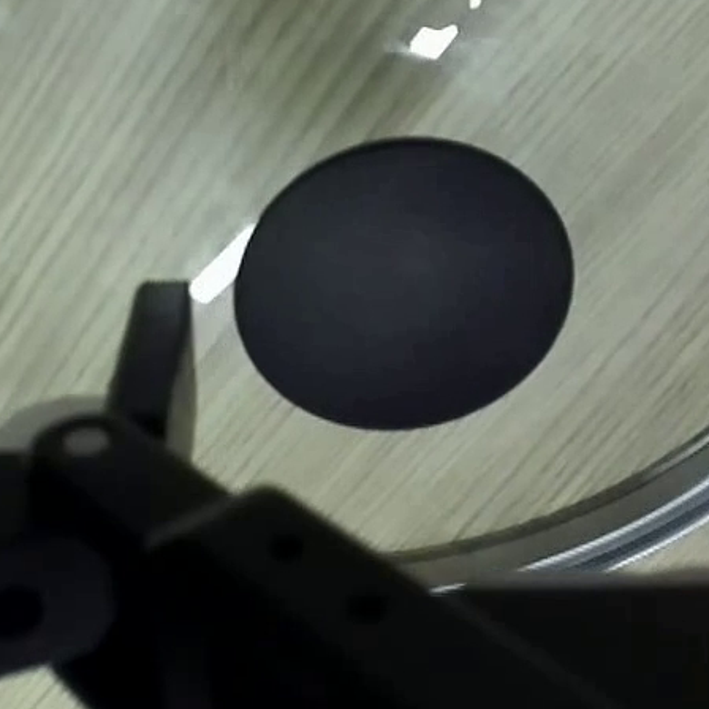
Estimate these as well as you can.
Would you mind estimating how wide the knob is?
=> 57 mm
